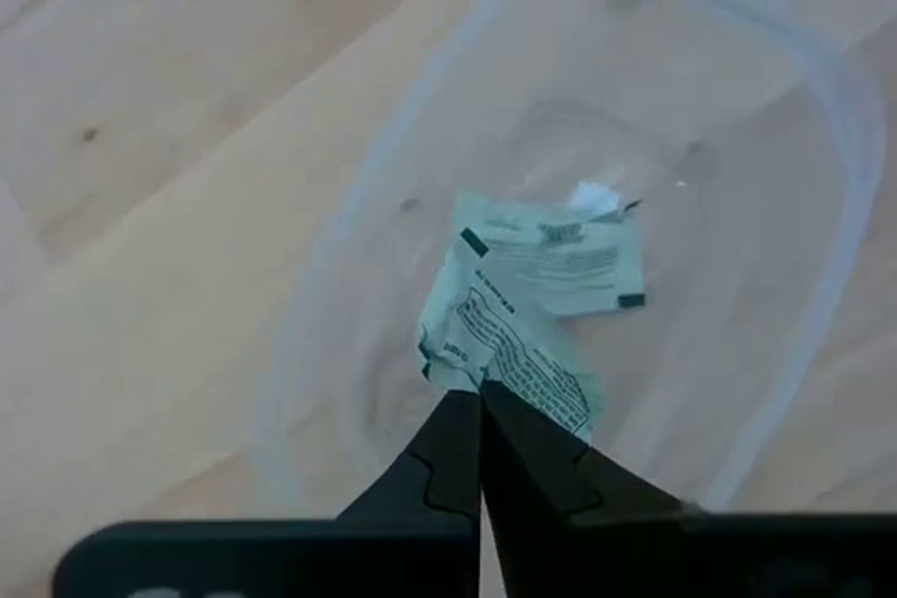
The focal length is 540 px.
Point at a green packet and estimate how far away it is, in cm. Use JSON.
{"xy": [568, 249], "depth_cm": 15.1}
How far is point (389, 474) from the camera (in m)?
0.068
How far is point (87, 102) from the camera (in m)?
0.183
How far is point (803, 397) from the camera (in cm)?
14.4
